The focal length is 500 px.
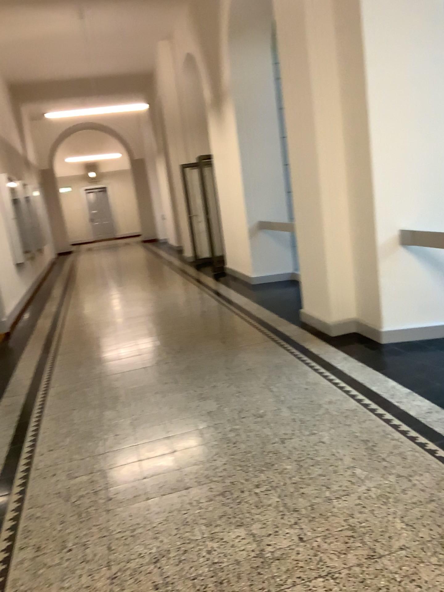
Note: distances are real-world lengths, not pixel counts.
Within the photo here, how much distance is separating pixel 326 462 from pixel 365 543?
2.00ft

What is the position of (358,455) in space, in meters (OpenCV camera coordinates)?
(0.71, 0.85, 2.60)

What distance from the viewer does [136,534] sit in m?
2.22

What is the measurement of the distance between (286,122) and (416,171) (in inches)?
55.5

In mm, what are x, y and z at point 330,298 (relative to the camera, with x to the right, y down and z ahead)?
(1013, 38, 4660)

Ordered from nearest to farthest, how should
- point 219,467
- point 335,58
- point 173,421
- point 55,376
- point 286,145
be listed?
point 219,467
point 173,421
point 335,58
point 55,376
point 286,145

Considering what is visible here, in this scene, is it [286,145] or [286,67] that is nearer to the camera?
[286,67]

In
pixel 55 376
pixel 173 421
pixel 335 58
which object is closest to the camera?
pixel 173 421

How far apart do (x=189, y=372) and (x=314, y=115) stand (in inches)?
96.8

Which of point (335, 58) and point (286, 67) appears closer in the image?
point (335, 58)

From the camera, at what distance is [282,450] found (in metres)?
2.75

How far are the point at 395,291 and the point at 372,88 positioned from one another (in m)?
1.64

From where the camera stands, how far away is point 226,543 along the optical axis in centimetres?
209

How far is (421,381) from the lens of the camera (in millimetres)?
3344

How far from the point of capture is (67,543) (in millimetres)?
2232

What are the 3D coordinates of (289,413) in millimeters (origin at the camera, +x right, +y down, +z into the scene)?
(426, 770, 3188)

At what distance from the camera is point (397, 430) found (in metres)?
2.79

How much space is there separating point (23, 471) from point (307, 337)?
2.72 metres

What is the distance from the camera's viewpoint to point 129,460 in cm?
288

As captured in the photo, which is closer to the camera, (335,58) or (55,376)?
(335,58)

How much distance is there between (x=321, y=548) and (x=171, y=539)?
65 cm

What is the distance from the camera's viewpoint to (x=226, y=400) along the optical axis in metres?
3.52

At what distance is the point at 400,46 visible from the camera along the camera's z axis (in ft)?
12.4
